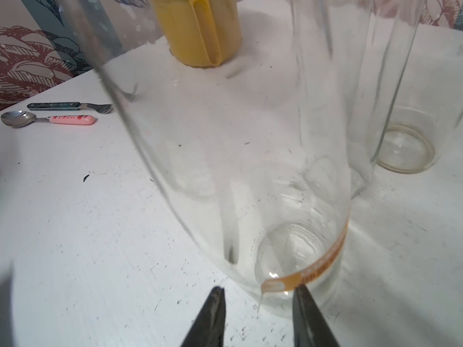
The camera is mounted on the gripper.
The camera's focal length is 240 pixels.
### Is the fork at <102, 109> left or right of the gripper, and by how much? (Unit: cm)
26.7 centimeters to the left or so.

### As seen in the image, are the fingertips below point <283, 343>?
No.

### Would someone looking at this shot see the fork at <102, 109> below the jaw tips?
No.

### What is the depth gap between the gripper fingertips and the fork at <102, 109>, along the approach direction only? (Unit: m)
0.338 meters from the fingertips.

